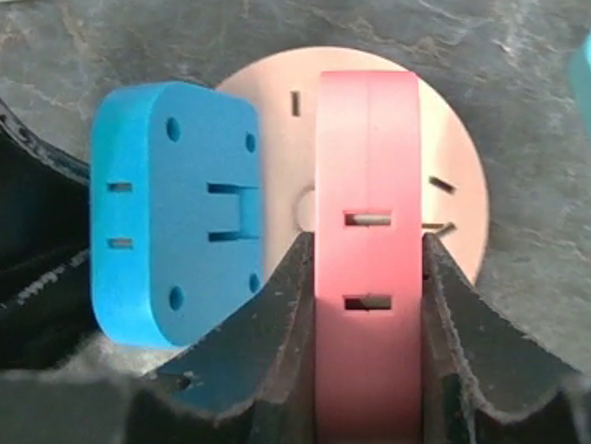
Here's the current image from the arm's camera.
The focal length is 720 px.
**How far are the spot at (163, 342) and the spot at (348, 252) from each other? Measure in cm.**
Roughly 7.6 cm.

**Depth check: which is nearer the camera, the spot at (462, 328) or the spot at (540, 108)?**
The spot at (462, 328).

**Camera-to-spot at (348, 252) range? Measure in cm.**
Roughly 10.9 cm.

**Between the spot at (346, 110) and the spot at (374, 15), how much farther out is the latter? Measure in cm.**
Roughly 13.0 cm.

